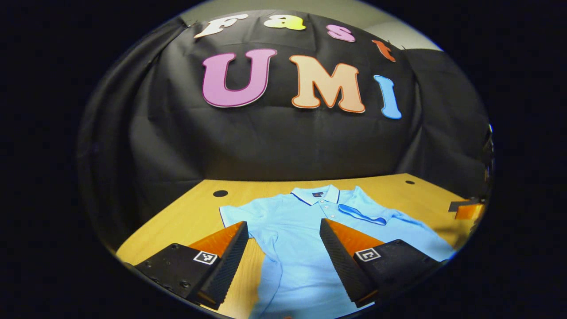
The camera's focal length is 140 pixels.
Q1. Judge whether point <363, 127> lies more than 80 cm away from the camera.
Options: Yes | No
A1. No

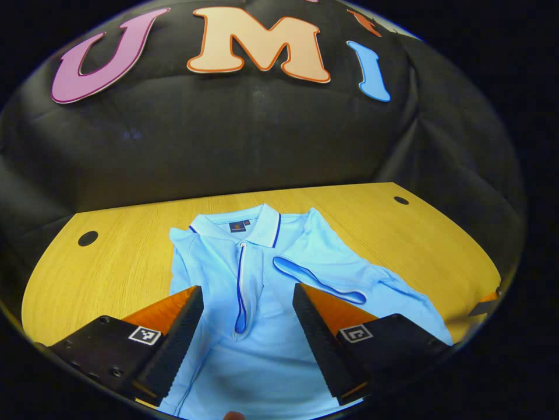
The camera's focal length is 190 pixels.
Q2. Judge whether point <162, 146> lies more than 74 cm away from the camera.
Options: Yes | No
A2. No

